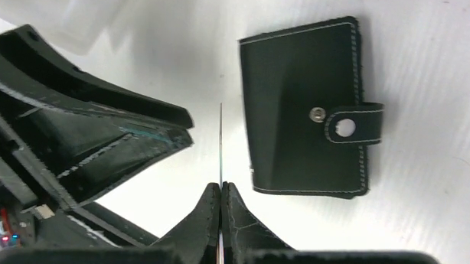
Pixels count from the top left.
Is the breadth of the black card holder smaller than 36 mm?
no
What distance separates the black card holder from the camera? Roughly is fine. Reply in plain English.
The black card holder sits about 200 mm away.
